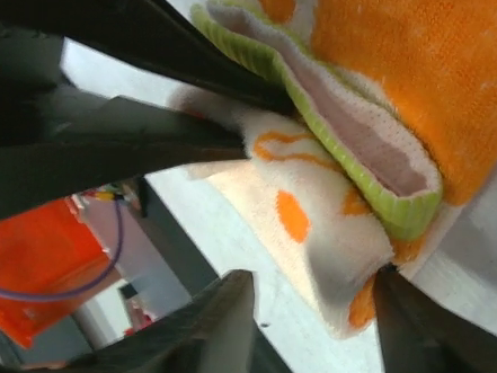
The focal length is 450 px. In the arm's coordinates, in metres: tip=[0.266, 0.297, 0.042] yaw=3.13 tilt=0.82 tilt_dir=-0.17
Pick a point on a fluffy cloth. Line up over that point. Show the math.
Fluffy cloth: pixel (414, 58)
Where the gripper would land: (312, 268)
Gap right in the image ≈ 0.004 m
Gap up in the image ≈ 0.066 m
Image right, in the arm's axes = (cos(yaw), sin(yaw)) = (cos(3.13), sin(3.13)) = (-1.000, 0.012)
Image up, in the arm's axes = (-sin(yaw), cos(yaw)) = (-0.012, -1.000)
Move = gap right × image right + gap up × image up = 0.004 × (-1.000, 0.012) + 0.066 × (-0.012, -1.000) = (-0.005, -0.066) m
New position = tip + move = (0.266, 0.297) + (-0.005, -0.066) = (0.261, 0.231) m
Distance to move = √((-0.005)² + (-0.066)²) = 0.066 m
Lined up before the move (within 0.02 m)? 0.066 ≥ 0.02, so no
